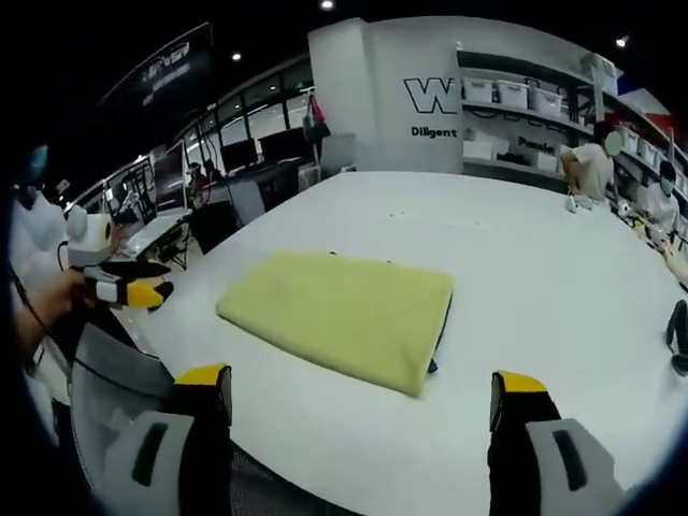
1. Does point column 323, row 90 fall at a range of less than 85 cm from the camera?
No
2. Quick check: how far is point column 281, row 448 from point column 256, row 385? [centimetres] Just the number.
9.2
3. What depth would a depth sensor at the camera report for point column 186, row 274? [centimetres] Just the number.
50.2
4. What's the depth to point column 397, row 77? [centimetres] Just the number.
192.2
